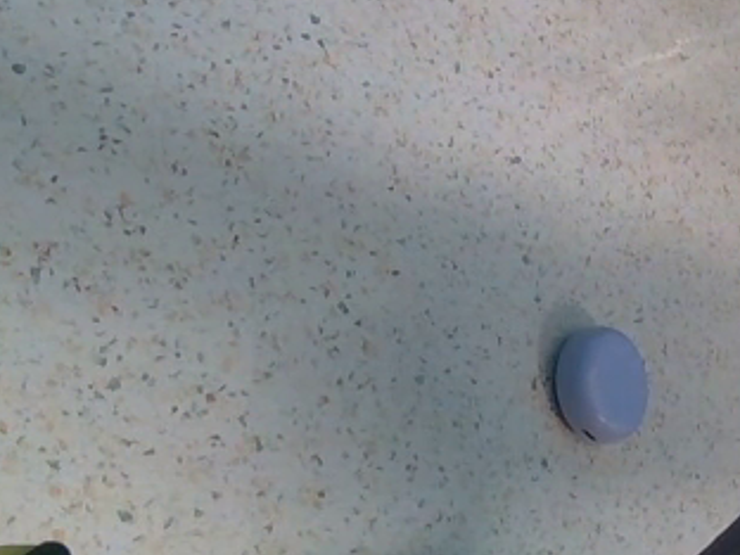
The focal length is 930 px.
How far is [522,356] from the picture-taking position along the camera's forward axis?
14.63 inches

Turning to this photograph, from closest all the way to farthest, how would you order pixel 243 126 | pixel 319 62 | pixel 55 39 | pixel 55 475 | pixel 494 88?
pixel 55 475
pixel 55 39
pixel 243 126
pixel 319 62
pixel 494 88

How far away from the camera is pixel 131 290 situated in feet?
0.90

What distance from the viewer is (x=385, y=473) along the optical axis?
0.32m

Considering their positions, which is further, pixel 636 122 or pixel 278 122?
pixel 636 122

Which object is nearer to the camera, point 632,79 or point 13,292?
point 13,292

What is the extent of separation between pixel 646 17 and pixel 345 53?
0.23 meters

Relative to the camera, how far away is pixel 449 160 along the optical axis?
0.37 m

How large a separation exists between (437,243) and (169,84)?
11.5cm

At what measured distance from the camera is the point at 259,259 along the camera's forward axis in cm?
30.2

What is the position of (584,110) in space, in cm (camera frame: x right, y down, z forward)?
(10.4, -8.1, 43.8)

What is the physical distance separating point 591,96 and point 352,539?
251mm

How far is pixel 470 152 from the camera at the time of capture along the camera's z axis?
37.7cm

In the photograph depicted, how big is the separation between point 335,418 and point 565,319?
132mm

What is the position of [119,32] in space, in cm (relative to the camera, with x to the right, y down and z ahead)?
(-7.4, -7.4, 28.8)

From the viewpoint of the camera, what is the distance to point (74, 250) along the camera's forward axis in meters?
0.27

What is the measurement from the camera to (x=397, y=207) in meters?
0.35

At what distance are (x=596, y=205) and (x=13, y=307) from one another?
0.874ft

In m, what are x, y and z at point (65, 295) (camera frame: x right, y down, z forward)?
(-0.080, 0.005, 0.261)

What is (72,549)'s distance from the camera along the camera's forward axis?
0.817ft

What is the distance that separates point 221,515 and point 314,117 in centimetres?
13.7

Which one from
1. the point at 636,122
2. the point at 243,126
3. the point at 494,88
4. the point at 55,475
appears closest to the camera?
the point at 55,475

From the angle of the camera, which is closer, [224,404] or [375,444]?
[224,404]
